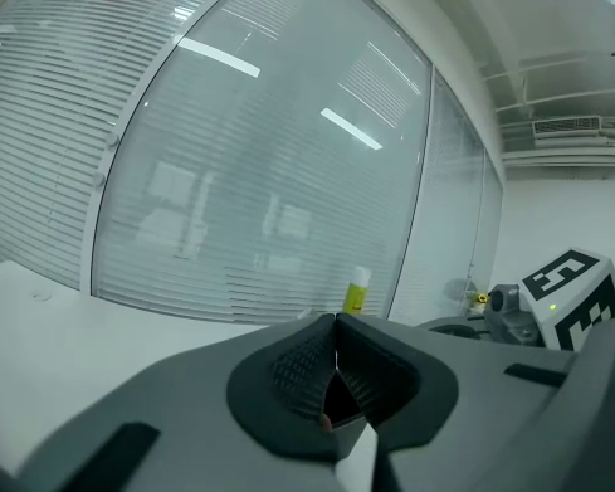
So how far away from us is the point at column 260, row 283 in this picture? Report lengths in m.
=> approximately 0.562 meters
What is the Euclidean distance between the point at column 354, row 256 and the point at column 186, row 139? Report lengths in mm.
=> approximately 644 millimeters
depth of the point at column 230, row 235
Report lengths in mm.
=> approximately 498 millimeters
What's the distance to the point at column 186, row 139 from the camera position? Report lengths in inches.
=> approximately 15.6 inches
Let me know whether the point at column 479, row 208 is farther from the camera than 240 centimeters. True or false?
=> false
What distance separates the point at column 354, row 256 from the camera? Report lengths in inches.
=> approximately 27.5 inches
